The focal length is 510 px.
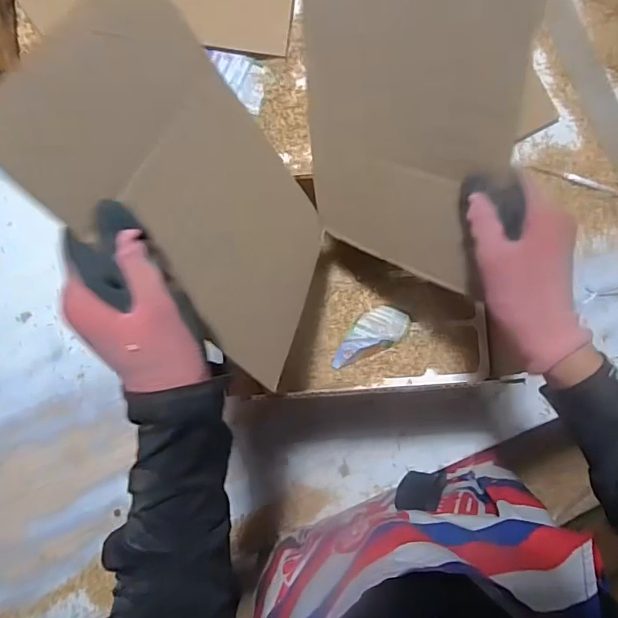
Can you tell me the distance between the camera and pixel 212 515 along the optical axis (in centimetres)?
33.2

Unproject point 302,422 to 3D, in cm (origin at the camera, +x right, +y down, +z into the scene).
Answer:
(-0.2, 13.9, 60.6)

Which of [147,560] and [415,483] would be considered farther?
[415,483]

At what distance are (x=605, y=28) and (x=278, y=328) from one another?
49.0 centimetres

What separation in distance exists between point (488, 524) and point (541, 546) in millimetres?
44

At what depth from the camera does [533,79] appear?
0.602 meters

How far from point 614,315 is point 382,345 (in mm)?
317

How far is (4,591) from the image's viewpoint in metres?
0.613

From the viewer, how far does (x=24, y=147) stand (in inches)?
10.50

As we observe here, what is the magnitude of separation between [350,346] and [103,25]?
31.9 cm

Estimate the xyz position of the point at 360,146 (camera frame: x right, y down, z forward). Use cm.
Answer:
(4.3, -12.3, 39.3)

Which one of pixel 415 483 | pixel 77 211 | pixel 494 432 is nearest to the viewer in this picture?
pixel 77 211

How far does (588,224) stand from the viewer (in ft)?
1.943

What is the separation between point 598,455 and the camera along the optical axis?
0.324 meters

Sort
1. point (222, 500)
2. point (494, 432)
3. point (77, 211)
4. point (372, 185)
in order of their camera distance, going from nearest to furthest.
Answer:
point (77, 211) < point (222, 500) < point (372, 185) < point (494, 432)

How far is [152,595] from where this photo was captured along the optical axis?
0.311m

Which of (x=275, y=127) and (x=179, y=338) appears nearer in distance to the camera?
(x=179, y=338)

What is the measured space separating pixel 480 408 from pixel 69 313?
46.5 cm

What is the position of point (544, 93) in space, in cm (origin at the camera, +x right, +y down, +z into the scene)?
(28.9, -25.8, 59.6)

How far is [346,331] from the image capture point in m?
0.517

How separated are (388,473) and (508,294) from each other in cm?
35.7

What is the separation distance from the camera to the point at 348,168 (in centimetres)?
41.3

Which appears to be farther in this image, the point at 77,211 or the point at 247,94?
the point at 247,94
